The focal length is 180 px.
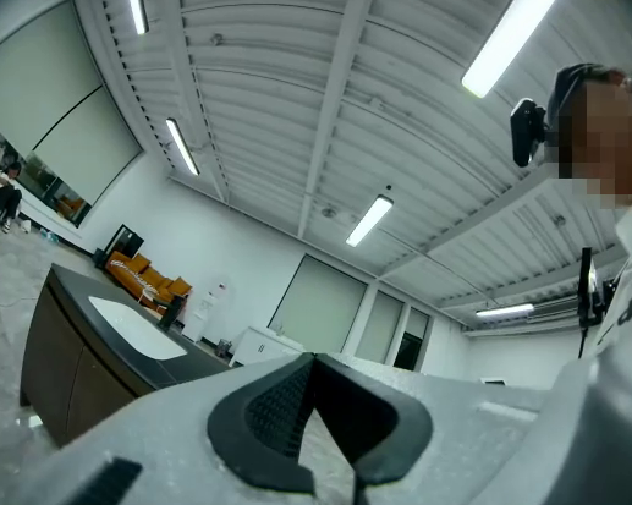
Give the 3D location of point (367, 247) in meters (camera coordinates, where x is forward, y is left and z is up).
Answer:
(3.481, -0.981, 0.099)

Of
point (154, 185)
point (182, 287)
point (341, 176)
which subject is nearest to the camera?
point (341, 176)

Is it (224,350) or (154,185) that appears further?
(154,185)

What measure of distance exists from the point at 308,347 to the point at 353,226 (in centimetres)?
251.5

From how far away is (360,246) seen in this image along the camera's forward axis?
3568mm

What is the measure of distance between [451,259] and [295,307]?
9.850 feet

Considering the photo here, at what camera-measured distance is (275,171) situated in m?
2.77

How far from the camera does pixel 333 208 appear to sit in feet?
8.14

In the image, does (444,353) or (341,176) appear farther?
(444,353)

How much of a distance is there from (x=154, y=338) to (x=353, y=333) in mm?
3647

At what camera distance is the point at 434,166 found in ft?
5.41

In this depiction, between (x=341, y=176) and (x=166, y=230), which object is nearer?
(x=341, y=176)

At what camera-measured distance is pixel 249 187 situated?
11.182ft

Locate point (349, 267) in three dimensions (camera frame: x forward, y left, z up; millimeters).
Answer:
(4198, -757, -333)

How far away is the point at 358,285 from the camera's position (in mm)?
4134

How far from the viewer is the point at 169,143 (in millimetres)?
2567

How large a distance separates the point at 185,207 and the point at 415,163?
4.67 m

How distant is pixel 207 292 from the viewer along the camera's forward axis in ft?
9.90

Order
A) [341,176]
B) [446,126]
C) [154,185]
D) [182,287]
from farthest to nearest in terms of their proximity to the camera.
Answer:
[154,185] → [182,287] → [341,176] → [446,126]

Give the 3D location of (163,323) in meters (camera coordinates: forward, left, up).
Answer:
(0.712, 0.747, -0.338)

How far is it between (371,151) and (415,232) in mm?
1412

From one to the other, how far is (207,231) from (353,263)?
10.837 feet

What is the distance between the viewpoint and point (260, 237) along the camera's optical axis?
3978mm
